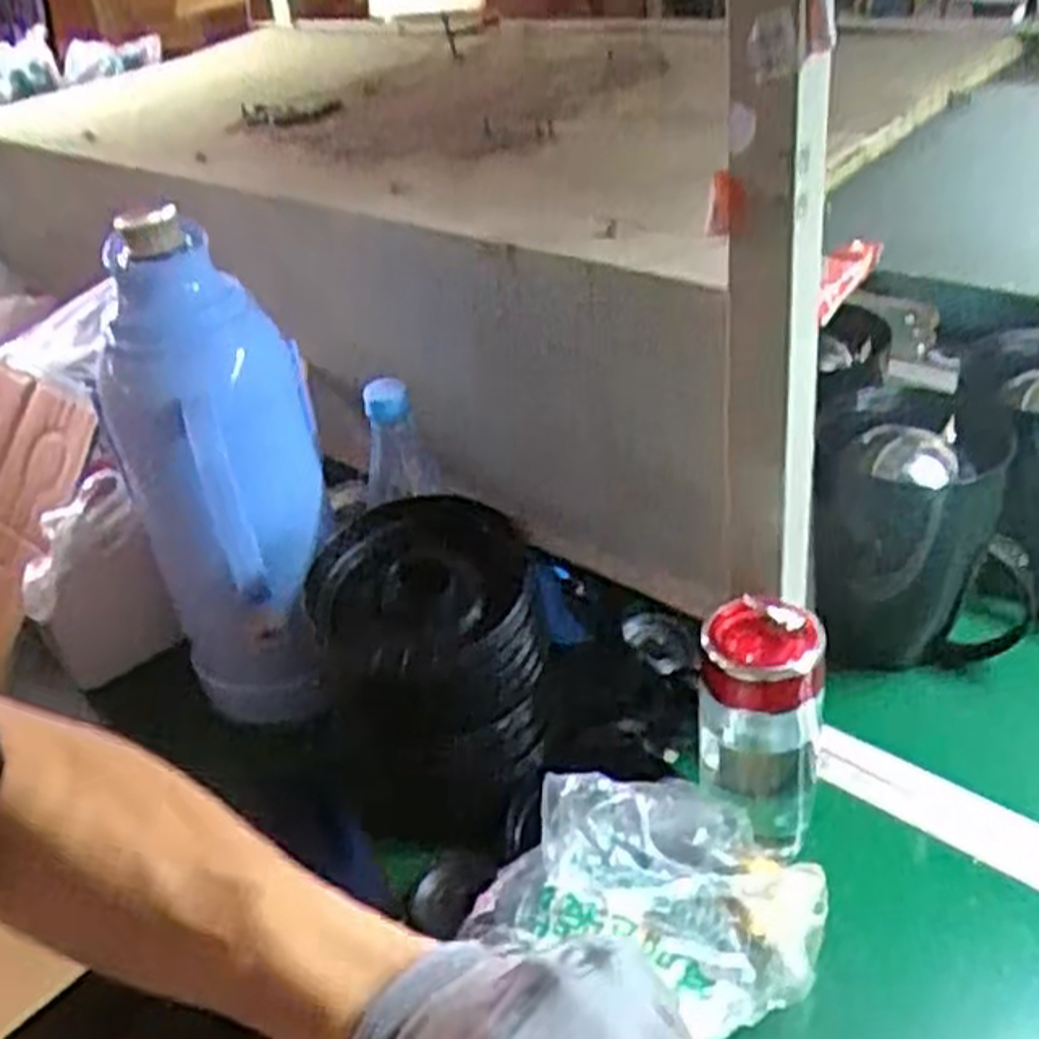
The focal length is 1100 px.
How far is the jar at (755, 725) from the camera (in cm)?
64.7
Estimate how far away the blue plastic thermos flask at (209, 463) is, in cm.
74.3
